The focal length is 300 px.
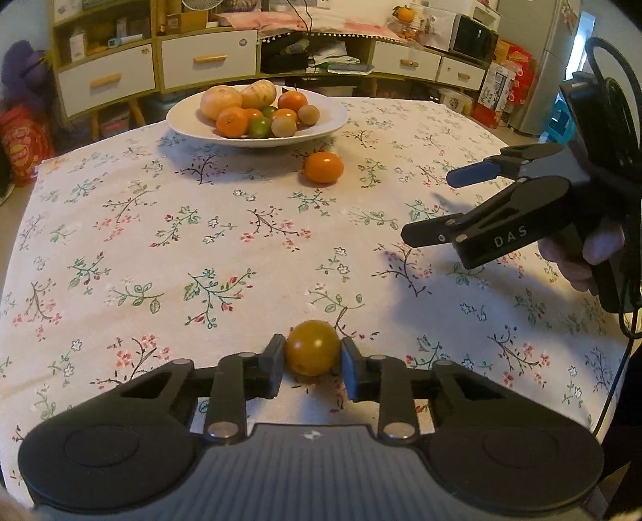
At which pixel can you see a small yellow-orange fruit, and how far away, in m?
[312, 346], 0.139 m

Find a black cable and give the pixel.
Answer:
(629, 345)

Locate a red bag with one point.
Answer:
[20,144]

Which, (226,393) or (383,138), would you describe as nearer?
(226,393)

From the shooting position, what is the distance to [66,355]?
139 mm

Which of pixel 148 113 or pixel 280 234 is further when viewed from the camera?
pixel 148 113

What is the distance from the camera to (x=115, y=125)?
87.8 centimetres

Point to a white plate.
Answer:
(181, 120)

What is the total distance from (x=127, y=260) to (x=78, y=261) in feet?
0.164

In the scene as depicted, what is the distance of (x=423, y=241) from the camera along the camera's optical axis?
0.200 metres

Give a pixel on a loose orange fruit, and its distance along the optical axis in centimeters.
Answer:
(323, 167), 27.1 centimeters

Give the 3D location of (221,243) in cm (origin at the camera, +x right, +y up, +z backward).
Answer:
(-6.8, 2.3, -21.8)

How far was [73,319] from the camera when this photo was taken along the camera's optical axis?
156 mm

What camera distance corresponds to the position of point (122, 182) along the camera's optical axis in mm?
253

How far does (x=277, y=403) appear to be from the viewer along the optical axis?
0.477 feet

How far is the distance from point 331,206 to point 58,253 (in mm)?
250

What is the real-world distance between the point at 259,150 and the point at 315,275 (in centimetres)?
18.4

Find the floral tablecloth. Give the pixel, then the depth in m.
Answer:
(201, 249), 0.212 m

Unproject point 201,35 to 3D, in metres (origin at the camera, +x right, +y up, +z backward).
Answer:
(-0.393, 0.851, -0.756)

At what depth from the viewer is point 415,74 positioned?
1.257m

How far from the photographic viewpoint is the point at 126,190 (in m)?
0.246

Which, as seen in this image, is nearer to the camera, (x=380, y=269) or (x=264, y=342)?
(x=264, y=342)

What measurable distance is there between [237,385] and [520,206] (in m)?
0.166
